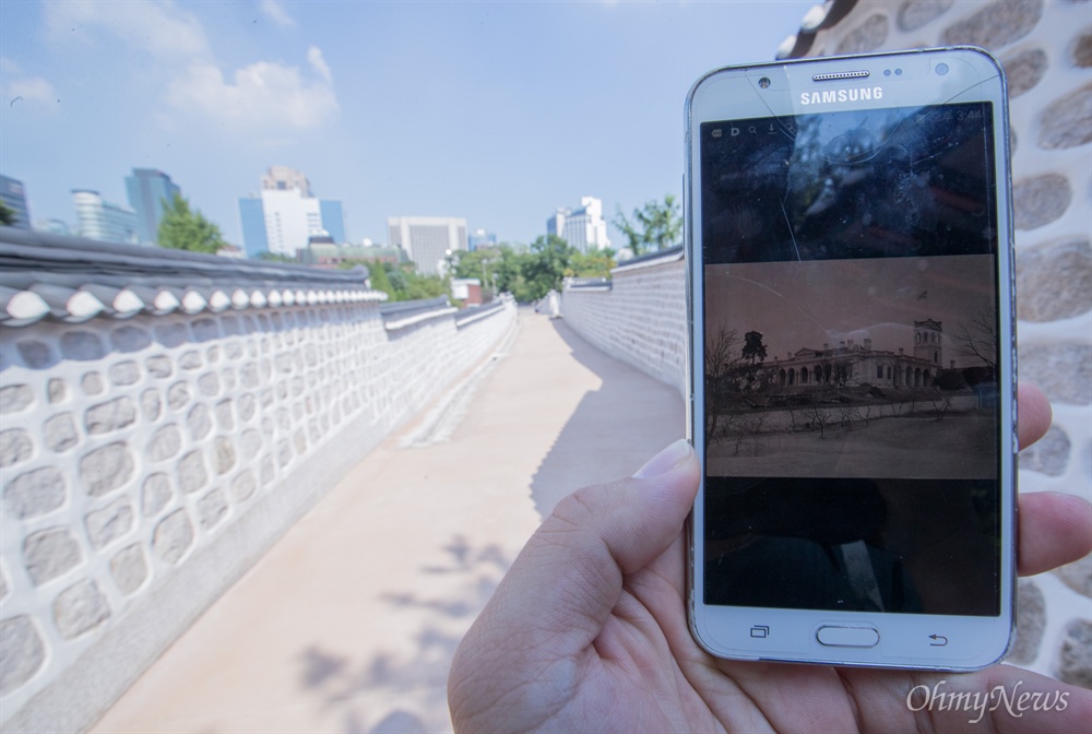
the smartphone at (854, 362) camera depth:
5.6 in
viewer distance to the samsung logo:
5.6 in
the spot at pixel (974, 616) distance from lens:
5.2 in
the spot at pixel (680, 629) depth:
5.5 in
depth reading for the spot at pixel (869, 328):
5.6 in
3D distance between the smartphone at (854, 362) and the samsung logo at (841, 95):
2.7 in
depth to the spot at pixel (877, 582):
5.4 in
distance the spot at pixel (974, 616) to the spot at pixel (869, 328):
2.8 in
